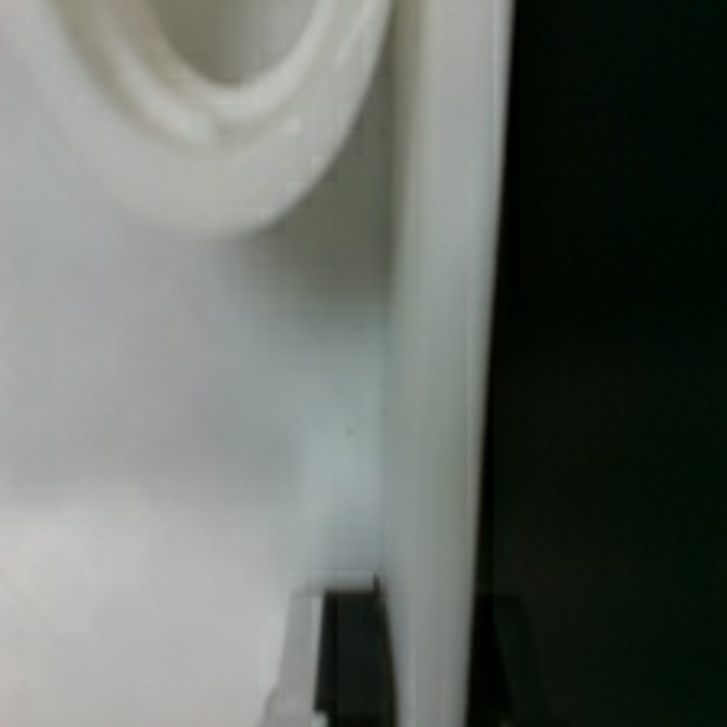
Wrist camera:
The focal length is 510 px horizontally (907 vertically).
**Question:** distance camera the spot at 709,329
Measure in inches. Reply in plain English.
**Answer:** That's 3 inches.

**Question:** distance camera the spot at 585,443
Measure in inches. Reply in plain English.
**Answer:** That's 4 inches.

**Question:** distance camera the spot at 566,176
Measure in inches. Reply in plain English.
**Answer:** That's 3 inches.

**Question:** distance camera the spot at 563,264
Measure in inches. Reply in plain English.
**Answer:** That's 3 inches.

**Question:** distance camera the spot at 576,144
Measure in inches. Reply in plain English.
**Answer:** That's 3 inches.

